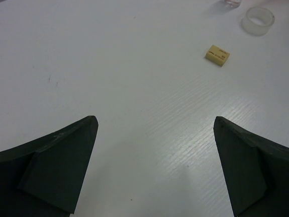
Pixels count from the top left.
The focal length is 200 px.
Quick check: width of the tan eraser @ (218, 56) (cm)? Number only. 3.2
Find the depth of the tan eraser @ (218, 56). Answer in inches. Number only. 12.1
